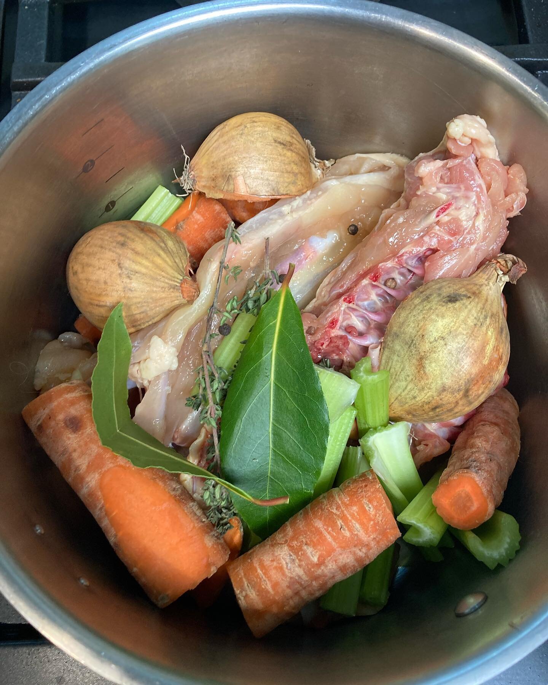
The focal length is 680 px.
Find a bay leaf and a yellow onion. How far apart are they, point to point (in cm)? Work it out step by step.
Bay leaf: at (275, 417), depth ~ 26.4 cm
Yellow onion: at (448, 344), depth ~ 25.9 cm
Gap across the image ~ 7.1 cm
Depth gap = 26.4 - 25.9 = 0.5 cm
Straight-line distance = sqrt(gap across the image**2 + depth gap**2) = sqrt(7.1**2 + 0.5**2) = 7.1 cm
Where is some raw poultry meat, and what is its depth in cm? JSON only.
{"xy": [287, 242], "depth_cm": 31.4}
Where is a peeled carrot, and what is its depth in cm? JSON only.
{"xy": [127, 498], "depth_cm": 27.0}
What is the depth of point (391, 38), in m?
0.282
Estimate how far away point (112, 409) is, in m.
0.250
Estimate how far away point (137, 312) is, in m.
0.289
